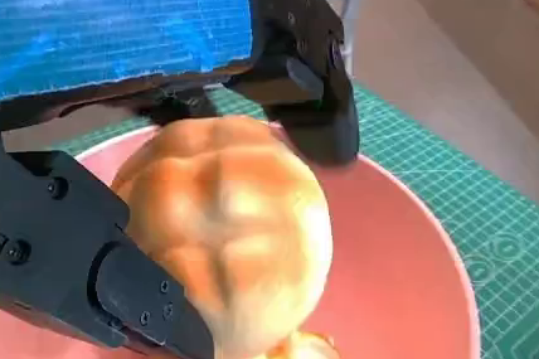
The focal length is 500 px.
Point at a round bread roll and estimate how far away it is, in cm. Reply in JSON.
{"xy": [229, 209], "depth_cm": 12.9}
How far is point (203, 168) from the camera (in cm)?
13.6
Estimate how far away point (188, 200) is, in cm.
13.1
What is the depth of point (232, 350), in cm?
13.1
